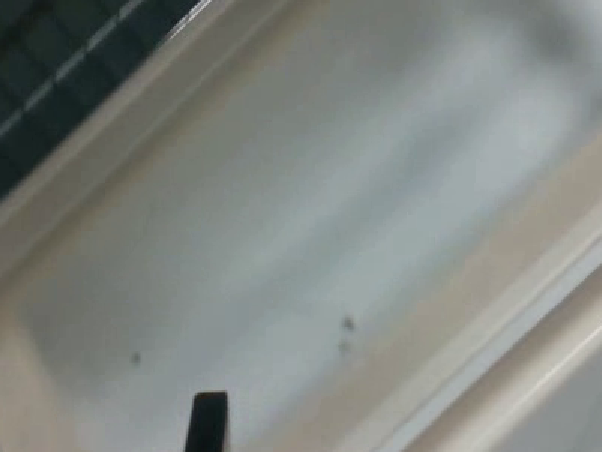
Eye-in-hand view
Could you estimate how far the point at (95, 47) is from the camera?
Estimated at 53.1 centimetres.
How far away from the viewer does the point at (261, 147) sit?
51.6 centimetres or so.
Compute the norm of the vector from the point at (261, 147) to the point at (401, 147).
7.9 centimetres
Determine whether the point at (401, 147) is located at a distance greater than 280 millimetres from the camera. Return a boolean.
True
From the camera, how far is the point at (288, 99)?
I'd say 51.9 centimetres.
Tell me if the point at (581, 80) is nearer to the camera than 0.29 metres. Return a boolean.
False
